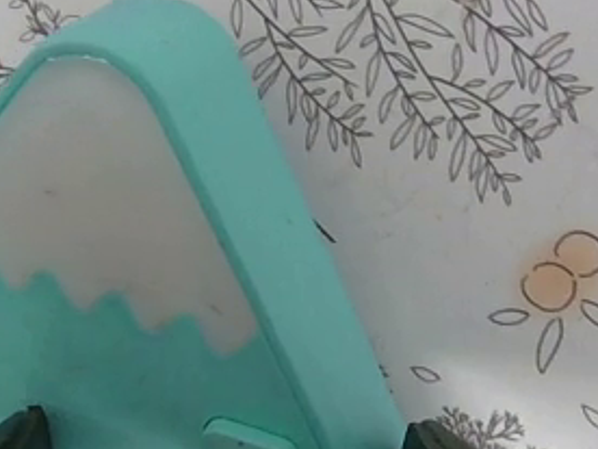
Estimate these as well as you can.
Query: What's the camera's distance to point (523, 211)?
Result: approximately 15.8cm
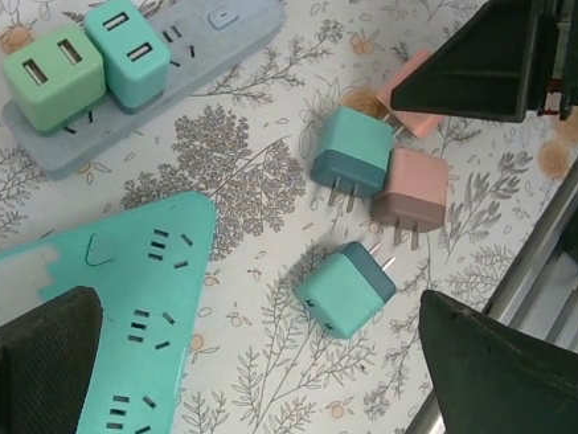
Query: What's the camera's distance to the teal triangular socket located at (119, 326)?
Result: approximately 24.6cm
